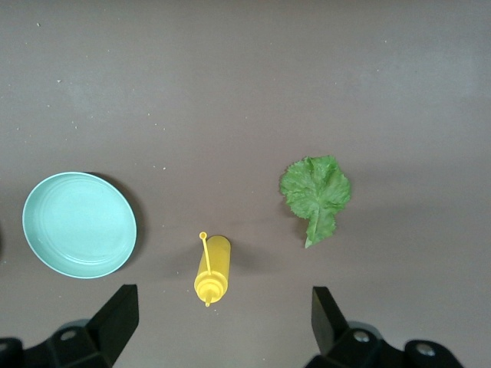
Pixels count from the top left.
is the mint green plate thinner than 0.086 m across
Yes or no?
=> no
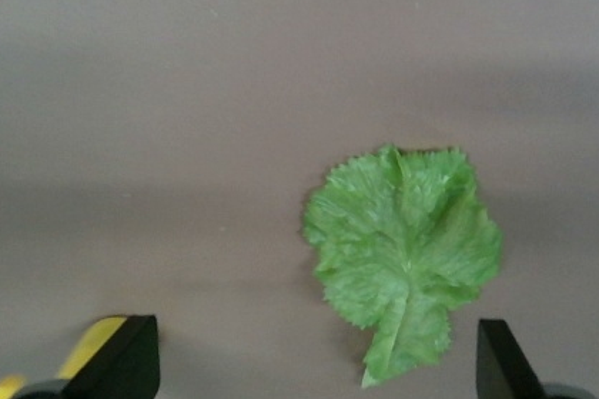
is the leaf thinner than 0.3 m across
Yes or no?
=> yes
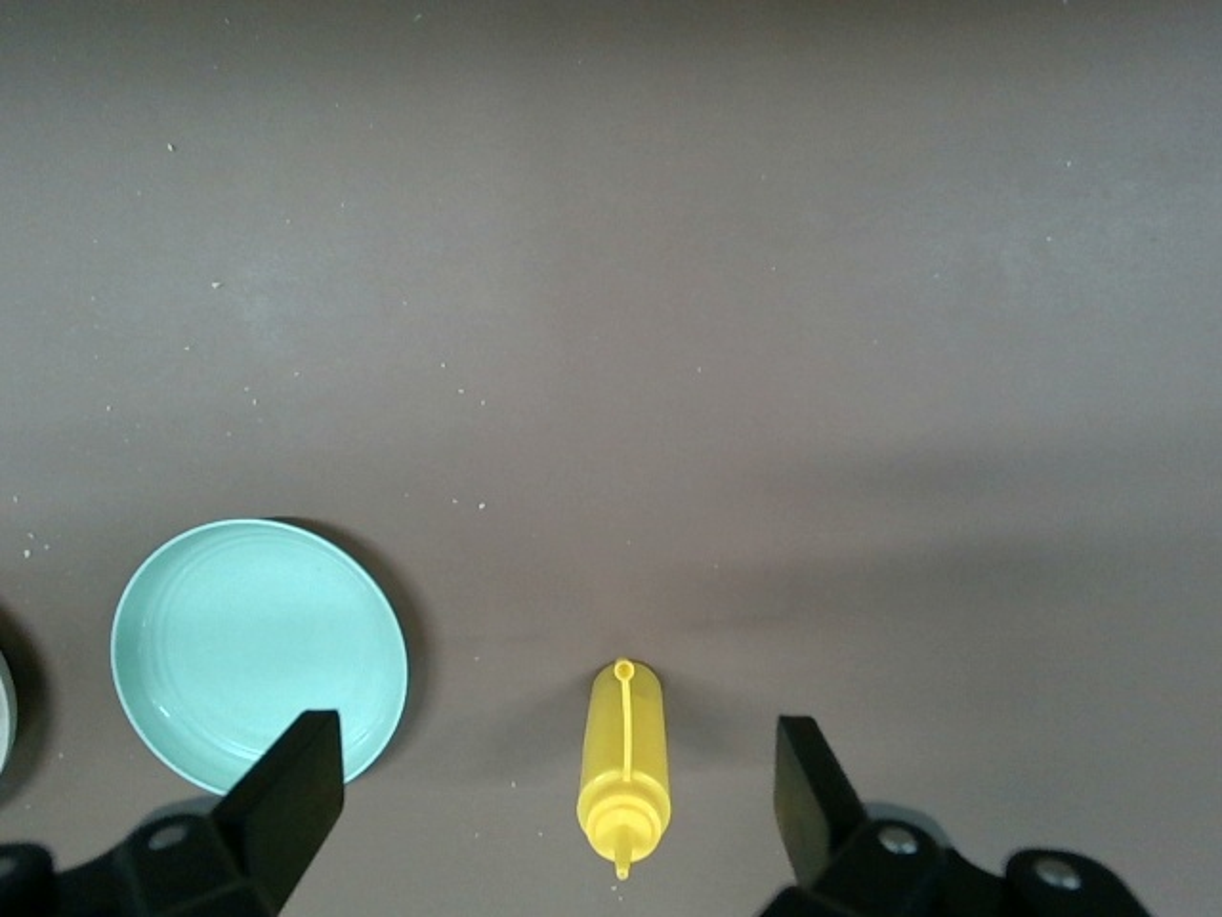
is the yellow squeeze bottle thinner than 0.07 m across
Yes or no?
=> yes
